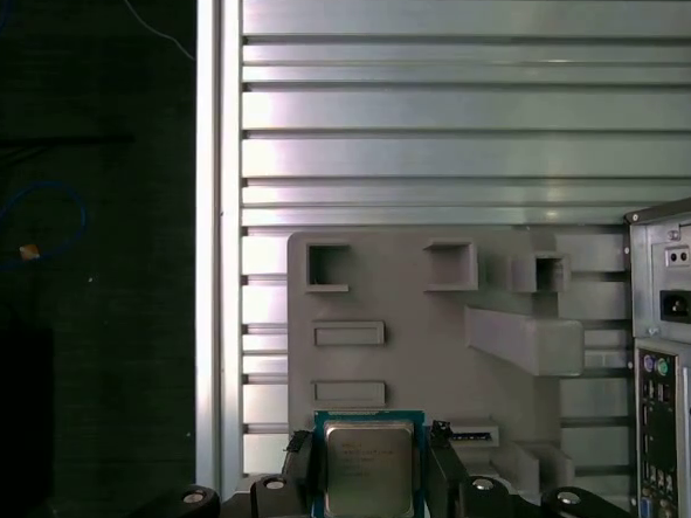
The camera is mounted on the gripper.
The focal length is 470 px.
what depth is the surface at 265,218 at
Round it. ~38cm.
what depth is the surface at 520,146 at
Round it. ~39cm.
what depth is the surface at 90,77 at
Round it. ~124cm.
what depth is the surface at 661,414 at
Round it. ~34cm.
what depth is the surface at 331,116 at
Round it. ~39cm.
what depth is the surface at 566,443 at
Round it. ~38cm.
